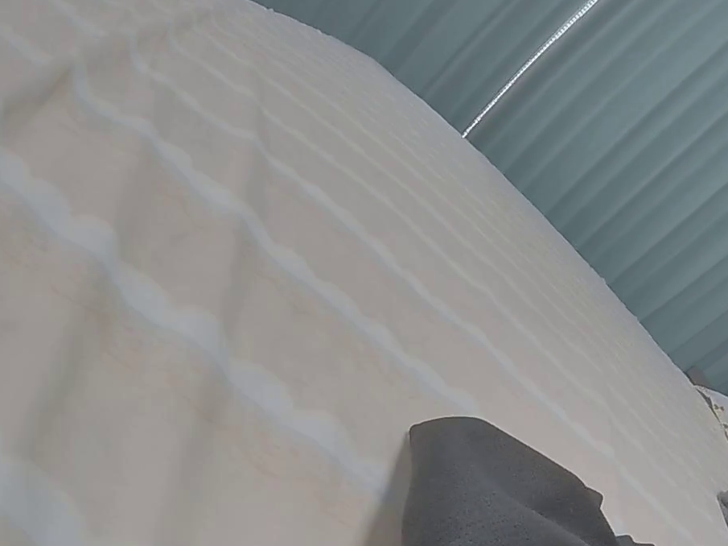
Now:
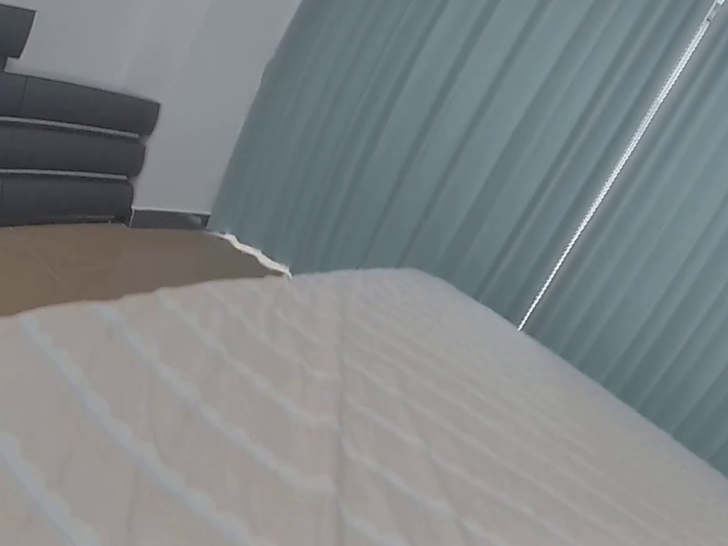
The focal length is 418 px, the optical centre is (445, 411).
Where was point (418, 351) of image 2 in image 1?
[310, 65]
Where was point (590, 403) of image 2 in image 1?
[519, 204]
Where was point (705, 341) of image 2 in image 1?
[661, 196]
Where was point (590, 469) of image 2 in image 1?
[499, 230]
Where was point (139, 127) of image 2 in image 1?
out of view
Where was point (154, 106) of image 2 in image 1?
out of view
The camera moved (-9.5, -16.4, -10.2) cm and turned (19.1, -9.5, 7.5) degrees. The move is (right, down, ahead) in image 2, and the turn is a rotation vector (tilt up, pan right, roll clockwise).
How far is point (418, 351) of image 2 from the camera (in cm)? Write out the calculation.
Match in image 1: (310, 65)
Lens distortion: too large to triangulate
Depth by eye ≈ 69.1 cm
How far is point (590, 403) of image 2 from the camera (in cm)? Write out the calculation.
Match in image 1: (519, 204)
Lens distortion: too large to triangulate
Depth by eye ≈ 102.6 cm
